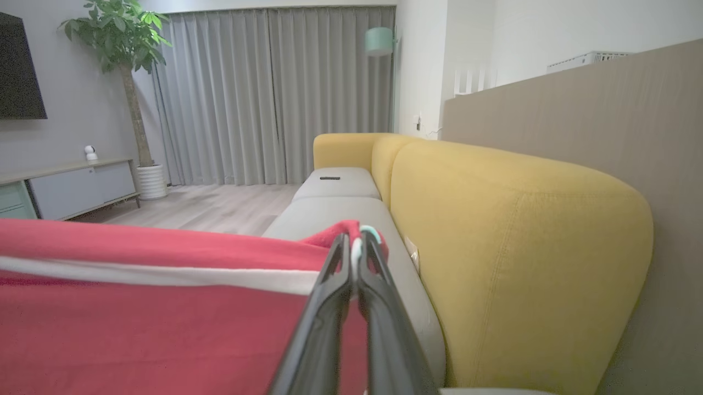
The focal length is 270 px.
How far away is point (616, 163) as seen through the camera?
0.530 meters

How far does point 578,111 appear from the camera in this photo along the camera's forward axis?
0.628 meters

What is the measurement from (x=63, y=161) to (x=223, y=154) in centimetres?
160.2

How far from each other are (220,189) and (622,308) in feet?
12.177

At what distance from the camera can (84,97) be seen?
7.890 feet

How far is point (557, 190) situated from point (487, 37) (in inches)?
58.88

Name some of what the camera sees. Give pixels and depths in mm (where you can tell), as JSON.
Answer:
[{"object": "yellow backrest", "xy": [510, 247], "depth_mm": 442}, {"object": "garment", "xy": [137, 308]}]

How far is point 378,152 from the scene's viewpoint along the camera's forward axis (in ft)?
6.713

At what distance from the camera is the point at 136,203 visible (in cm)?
281.6

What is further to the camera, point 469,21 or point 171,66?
point 171,66

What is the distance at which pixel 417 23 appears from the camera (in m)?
2.135

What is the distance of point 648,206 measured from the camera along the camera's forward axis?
0.430m

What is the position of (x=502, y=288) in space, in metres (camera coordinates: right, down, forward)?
(0.258, 0.117, 0.460)

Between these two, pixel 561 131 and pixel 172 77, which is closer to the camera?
pixel 561 131

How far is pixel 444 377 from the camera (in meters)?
0.596

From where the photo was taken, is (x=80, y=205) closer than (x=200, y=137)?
Yes

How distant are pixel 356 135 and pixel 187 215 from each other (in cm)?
176.5

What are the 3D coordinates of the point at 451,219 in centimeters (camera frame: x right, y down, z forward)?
(22.5, 0.0, 61.1)
